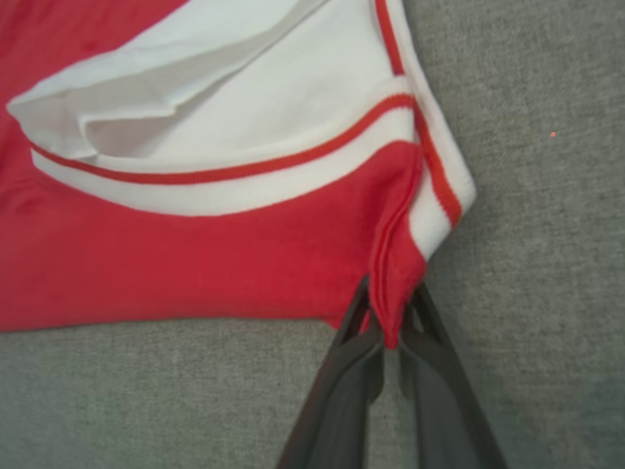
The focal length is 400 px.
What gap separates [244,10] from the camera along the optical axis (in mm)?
136

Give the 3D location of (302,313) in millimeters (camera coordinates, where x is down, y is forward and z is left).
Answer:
(22, 112, 2)

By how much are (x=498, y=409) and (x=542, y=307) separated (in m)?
0.026

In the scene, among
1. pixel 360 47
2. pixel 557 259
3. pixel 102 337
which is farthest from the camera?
pixel 102 337

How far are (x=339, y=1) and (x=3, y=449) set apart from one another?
0.233 meters

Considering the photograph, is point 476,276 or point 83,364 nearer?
point 476,276

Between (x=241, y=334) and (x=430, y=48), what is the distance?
101 mm

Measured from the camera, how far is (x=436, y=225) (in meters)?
0.089

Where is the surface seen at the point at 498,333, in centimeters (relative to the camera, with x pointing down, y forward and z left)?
(2.3, 8.6, -4.3)

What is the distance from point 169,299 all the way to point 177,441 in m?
0.047

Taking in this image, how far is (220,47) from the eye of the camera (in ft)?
0.445

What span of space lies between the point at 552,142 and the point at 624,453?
6.9 cm

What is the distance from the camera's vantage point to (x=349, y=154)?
108mm

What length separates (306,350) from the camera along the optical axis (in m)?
0.116

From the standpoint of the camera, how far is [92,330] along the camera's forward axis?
0.163 meters

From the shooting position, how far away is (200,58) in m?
0.139

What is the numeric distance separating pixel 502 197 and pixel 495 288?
22mm

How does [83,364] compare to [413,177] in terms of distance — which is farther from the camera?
[83,364]

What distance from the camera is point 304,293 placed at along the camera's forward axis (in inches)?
4.32

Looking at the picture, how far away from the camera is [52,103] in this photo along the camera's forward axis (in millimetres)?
168

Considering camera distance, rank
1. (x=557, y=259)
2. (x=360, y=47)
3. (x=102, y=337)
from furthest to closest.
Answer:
(x=102, y=337) → (x=360, y=47) → (x=557, y=259)

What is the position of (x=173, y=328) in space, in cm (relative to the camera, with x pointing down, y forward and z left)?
(3.1, 14.0, 4.5)

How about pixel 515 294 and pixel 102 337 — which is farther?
pixel 102 337
